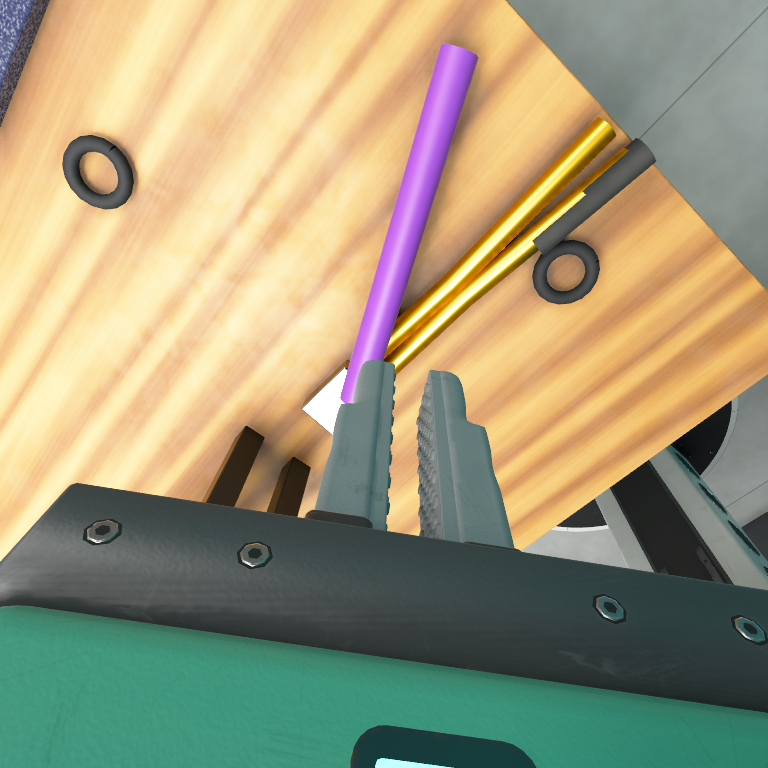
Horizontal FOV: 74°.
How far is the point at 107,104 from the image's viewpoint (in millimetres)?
388

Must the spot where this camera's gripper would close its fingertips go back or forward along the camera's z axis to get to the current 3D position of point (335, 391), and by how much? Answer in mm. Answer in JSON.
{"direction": "forward", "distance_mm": 312}

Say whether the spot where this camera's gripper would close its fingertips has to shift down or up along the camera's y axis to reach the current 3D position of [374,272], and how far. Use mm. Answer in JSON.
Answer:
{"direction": "up", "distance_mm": 100}

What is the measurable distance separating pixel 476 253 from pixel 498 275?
2.6 centimetres

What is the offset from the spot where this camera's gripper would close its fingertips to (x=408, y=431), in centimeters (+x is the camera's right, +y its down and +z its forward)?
(1.8, 4.6, 35.5)

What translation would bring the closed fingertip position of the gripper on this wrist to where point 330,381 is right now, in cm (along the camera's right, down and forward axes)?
(-5.7, -0.5, 30.8)

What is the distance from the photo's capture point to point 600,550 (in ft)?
5.25

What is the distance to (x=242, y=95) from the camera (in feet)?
1.25

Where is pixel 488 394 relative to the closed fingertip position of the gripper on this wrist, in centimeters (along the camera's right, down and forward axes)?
(9.5, 0.8, 33.0)

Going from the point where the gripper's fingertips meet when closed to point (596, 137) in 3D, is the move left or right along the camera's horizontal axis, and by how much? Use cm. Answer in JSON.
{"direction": "right", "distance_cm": 14.7}

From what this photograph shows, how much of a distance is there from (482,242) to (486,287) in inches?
1.45

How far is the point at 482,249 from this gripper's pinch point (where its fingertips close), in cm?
27.8

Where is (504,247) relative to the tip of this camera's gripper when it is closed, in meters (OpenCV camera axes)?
(0.091, -0.115, 0.250)

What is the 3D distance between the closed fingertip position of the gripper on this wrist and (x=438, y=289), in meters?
0.28

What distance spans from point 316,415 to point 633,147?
343mm

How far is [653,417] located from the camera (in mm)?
498

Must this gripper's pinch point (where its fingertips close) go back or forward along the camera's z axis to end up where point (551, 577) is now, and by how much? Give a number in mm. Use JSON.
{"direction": "back", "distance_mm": 90}

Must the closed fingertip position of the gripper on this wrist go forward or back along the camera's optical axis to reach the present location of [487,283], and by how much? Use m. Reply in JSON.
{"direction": "forward", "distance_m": 0.256}

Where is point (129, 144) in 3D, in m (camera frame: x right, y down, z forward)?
(-0.202, -0.190, 0.401)

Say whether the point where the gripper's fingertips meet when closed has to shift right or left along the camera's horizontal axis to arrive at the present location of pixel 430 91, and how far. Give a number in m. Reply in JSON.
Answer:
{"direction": "right", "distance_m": 0.025}
